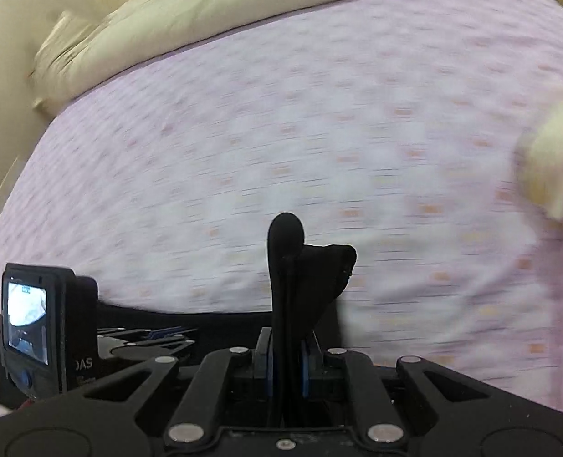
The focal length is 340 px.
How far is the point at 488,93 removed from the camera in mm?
383

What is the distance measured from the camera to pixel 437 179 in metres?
0.338

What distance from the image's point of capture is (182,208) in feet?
1.508

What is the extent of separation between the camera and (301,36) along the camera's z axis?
0.630 metres

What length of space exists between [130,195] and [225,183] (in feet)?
0.616

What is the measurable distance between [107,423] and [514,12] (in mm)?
852

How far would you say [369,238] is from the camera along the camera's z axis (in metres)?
0.331

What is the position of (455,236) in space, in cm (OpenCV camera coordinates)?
(16.5, 0.5, 29.6)

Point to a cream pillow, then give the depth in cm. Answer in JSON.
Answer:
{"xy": [187, 14], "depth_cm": 77.5}

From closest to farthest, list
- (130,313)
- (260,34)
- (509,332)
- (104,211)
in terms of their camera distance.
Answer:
(509,332), (130,313), (104,211), (260,34)

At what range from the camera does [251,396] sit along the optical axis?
0.293ft

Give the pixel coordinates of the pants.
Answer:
(302, 273)

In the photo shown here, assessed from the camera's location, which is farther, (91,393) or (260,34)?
(260,34)

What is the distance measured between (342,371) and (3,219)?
1.080 m

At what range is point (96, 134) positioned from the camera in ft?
2.411

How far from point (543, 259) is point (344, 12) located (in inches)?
25.72

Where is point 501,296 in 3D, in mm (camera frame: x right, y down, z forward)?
(191, 56, 248)

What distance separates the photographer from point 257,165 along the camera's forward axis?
453 millimetres

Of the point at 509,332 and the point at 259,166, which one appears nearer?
the point at 509,332
